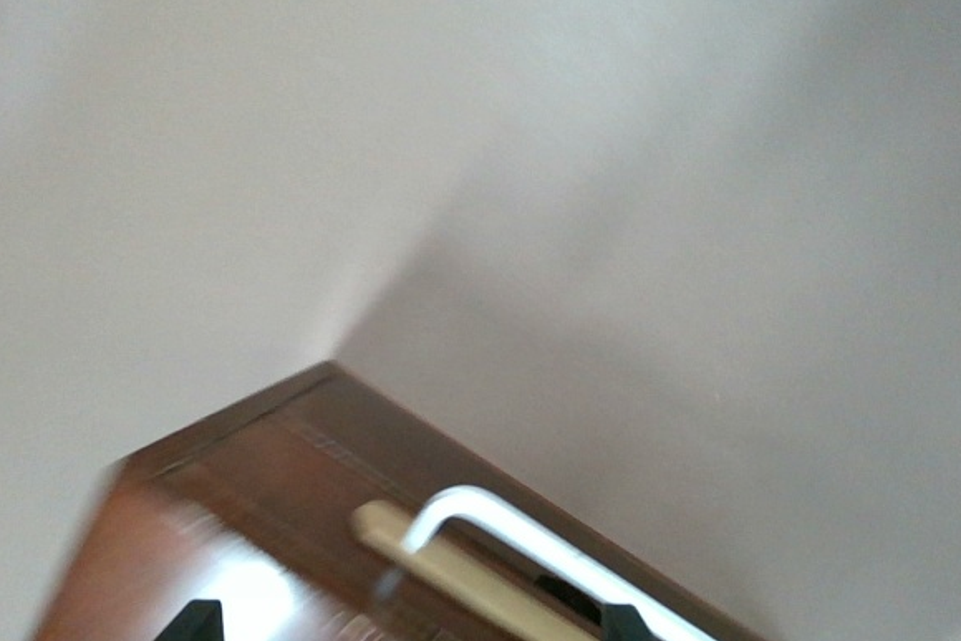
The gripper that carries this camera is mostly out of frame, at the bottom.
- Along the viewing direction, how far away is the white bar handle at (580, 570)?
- Close to 238 mm.
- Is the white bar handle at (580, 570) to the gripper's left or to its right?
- My answer: right.
